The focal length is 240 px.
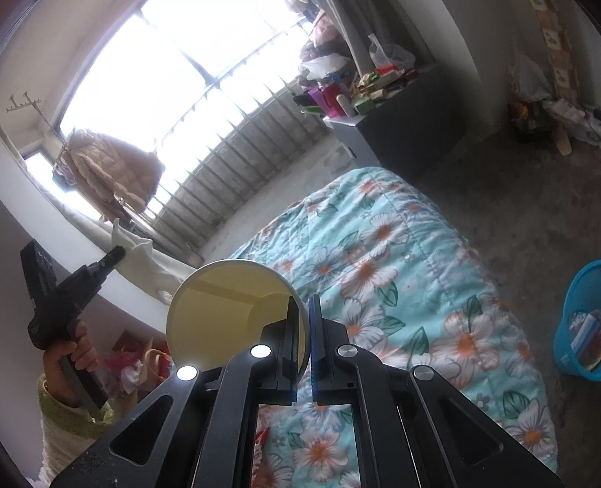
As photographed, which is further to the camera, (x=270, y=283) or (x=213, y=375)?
(x=270, y=283)

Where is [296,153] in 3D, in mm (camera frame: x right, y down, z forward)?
(-44, -852, 2152)

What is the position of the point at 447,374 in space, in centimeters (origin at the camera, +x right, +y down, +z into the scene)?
(11.3, 10.2, 14.2)

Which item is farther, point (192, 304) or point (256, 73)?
point (256, 73)

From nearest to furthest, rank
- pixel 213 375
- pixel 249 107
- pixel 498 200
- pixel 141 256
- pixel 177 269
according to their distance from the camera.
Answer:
pixel 213 375 → pixel 141 256 → pixel 498 200 → pixel 177 269 → pixel 249 107

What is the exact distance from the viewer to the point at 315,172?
171.5cm

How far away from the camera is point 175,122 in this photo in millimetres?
1726

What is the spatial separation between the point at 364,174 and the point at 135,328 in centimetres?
136.3

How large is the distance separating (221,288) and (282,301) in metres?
0.04

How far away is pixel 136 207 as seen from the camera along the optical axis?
4.981ft

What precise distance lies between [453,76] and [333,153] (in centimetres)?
107.2

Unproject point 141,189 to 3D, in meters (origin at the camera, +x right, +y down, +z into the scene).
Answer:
(-1.247, -0.428, 1.561)

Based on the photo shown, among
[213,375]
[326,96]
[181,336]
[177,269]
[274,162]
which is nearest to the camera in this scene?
[213,375]

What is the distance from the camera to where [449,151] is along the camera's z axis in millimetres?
928

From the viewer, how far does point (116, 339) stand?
40.67 inches

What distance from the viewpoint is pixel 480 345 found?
136mm

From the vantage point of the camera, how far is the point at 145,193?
159.1 centimetres

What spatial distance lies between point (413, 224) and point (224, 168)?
214.7cm

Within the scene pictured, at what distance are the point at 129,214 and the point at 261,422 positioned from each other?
6.149ft

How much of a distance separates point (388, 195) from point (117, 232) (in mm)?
364

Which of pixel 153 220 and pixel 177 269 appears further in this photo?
pixel 153 220

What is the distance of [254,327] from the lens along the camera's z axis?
0.462 ft

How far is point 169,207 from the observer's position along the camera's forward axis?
2177 mm
